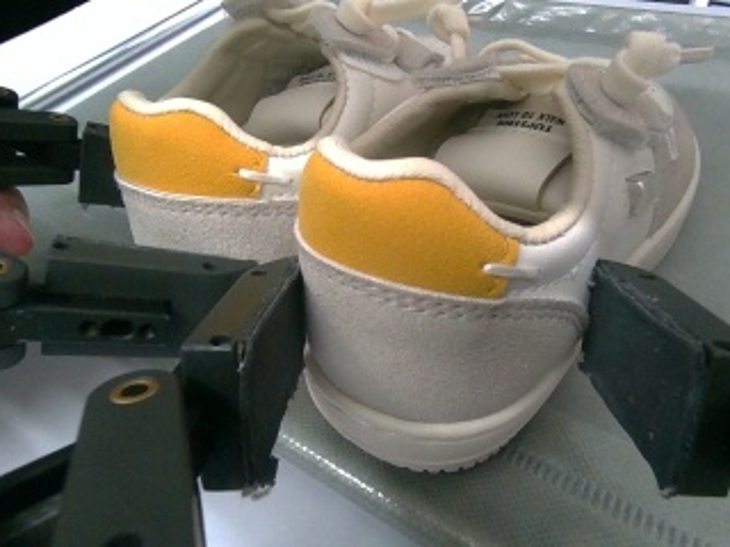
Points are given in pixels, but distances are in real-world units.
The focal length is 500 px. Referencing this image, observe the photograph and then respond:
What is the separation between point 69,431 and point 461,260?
132 mm

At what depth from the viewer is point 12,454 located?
146 mm

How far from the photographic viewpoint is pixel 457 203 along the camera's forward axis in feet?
0.237

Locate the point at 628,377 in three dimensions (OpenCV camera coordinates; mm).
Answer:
(43, 17, 78)

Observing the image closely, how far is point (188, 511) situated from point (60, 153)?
5.40 inches

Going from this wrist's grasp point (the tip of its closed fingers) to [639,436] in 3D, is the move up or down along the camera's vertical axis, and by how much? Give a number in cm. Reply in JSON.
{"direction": "down", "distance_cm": 1.9}

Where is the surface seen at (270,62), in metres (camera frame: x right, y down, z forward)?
(-0.025, -0.057, 0.135)

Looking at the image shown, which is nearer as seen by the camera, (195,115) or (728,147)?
(195,115)

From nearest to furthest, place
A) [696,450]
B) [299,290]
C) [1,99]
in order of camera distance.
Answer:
[696,450] → [299,290] → [1,99]

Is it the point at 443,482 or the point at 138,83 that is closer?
the point at 443,482

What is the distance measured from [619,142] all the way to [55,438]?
0.164 m

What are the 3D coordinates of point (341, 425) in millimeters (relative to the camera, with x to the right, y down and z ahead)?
(-4, 29, 95)

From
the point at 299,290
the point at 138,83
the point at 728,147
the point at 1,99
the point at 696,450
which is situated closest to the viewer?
the point at 696,450

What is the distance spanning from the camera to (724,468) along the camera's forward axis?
65mm

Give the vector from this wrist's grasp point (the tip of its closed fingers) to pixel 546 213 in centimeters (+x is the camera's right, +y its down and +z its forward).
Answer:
(1.7, -1.7, -2.3)

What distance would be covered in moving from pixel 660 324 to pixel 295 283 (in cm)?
5.8

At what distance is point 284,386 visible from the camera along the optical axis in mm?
82

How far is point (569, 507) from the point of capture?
0.351ft

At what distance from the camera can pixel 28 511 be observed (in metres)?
0.063

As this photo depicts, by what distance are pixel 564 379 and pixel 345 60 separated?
0.093 metres

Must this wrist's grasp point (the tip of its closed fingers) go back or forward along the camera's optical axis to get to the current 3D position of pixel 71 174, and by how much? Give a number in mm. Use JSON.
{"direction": "forward", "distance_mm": 42}

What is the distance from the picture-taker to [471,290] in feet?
0.251

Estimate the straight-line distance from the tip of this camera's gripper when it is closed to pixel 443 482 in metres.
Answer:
0.043

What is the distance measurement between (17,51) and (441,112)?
1.263ft

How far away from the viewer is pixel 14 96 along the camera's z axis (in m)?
0.155

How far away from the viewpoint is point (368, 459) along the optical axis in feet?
0.401

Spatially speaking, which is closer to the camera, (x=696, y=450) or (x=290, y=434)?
(x=696, y=450)
